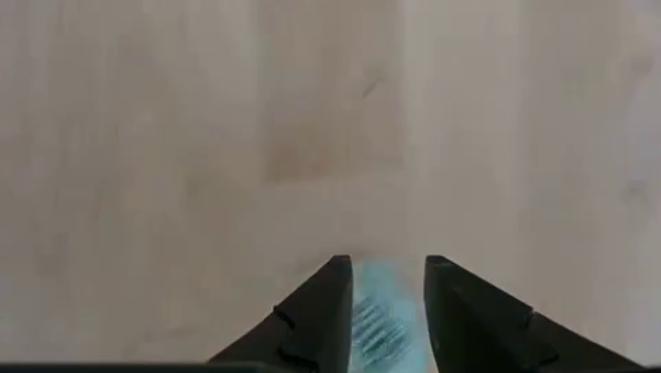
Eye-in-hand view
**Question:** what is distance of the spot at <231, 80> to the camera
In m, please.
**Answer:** 0.143 meters

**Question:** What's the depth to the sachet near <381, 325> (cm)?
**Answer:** 16.2 centimeters

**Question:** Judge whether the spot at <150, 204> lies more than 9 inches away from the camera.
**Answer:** No

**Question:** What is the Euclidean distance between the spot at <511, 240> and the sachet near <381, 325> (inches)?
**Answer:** 2.4 inches

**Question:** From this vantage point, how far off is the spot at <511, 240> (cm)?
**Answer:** 17.1 centimeters

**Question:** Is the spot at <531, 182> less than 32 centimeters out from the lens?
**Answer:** Yes

